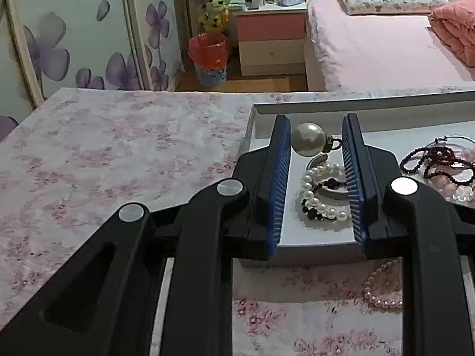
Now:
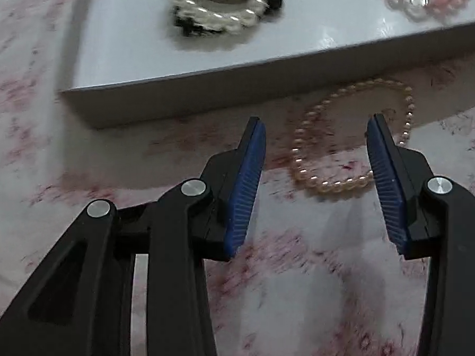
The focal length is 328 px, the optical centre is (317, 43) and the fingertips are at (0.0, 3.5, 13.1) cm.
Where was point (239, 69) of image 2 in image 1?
[350, 245]
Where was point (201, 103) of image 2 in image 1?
[319, 260]
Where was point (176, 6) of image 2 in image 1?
[305, 199]
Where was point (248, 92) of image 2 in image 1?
[348, 256]
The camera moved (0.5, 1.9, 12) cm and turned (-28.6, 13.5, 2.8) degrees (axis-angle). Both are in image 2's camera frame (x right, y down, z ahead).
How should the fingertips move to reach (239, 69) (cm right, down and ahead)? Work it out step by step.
Same point in image 1: (350, 245)
Lens distortion: too large to triangulate
Estimated depth ≈ 13.0 cm
Right of the camera = (x - centre x) * depth / focal length = (239 - 317) * 13.0 / 328 = -3.1 cm
Down from the camera = (y - centre y) * depth / focal length = (69 - 43) * 13.0 / 328 = 1.0 cm
From the fingertips = (right, down, depth) - fingertips = (-3.1, 1.0, 13.0) - (0.0, 3.5, 13.1) = (-3.1, -2.5, -0.1) cm
Between the fingers? no
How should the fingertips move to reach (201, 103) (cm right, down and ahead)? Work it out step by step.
Same point in image 1: (319, 260)
Lens distortion: too large to triangulate
Estimated depth ≈ 14.1 cm
Right of the camera ≈ -5.3 cm
Down from the camera ≈ 2.8 cm
From the fingertips = (right, down, depth) - fingertips = (-5.3, 2.8, 14.1) - (0.0, 3.5, 13.1) = (-5.3, -0.7, 1.0) cm
Between the fingers? no
